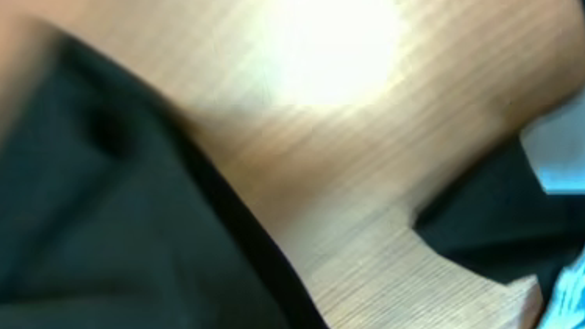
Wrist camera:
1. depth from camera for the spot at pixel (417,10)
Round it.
24 cm
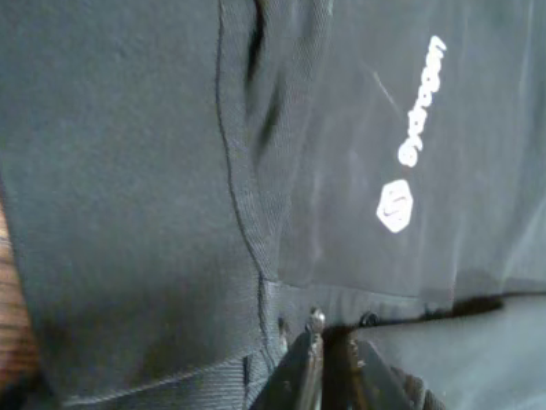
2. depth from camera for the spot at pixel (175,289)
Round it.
13 cm
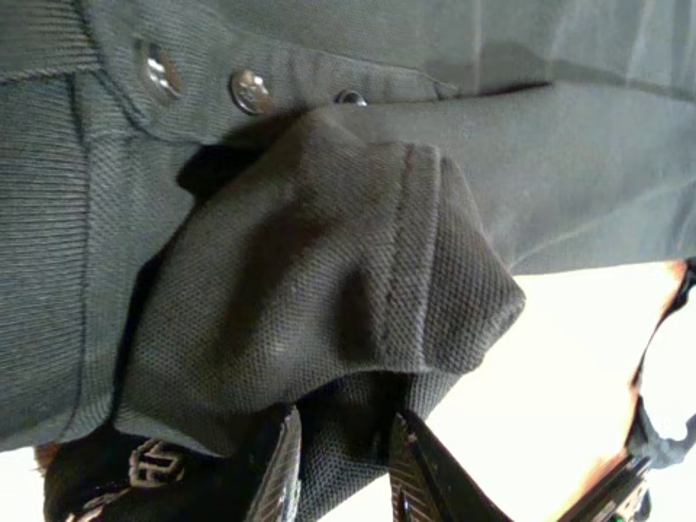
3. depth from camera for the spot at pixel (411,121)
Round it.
15 cm
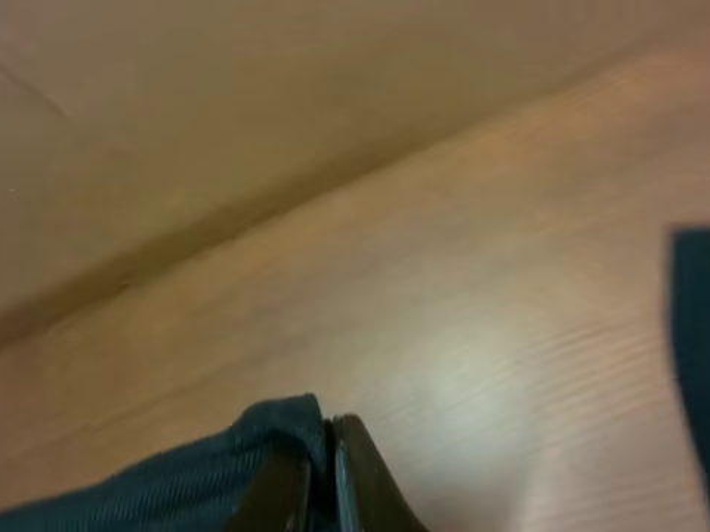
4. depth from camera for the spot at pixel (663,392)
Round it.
41 cm
